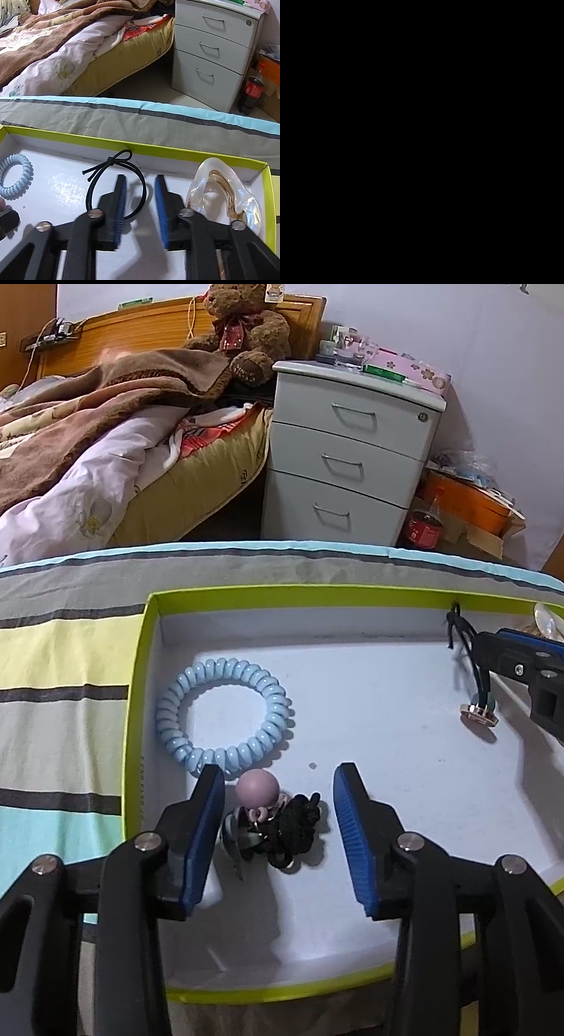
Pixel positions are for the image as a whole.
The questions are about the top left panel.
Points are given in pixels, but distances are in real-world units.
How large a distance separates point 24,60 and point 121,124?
536 millimetres

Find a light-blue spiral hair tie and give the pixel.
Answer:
[14, 176]

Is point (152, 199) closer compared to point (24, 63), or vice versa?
point (152, 199)

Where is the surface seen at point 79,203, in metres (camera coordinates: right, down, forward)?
(-0.052, 0.055, 0.134)

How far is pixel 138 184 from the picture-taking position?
5.63 inches

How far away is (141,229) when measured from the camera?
12.1 cm

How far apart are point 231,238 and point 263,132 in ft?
0.543

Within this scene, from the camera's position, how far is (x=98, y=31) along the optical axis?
0.528 meters

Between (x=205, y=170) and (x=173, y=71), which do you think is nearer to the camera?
(x=205, y=170)

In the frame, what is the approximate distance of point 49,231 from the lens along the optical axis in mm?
62

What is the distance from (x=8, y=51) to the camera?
0.525 meters

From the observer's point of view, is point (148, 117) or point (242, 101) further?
point (242, 101)

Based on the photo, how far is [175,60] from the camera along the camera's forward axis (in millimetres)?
837

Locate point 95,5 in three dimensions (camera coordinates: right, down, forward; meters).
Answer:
(-0.228, -0.685, 0.656)

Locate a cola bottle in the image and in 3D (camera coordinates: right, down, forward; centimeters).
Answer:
(253, 89), at (58.0, -25.5, 70.8)

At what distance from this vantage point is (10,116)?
8.29 inches

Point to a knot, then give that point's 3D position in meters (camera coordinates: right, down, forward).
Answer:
(110, 161), at (-0.022, 0.016, 0.128)

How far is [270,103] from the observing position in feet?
2.536

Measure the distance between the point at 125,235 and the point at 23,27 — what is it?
1636 mm

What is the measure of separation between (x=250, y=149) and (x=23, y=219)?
0.795ft
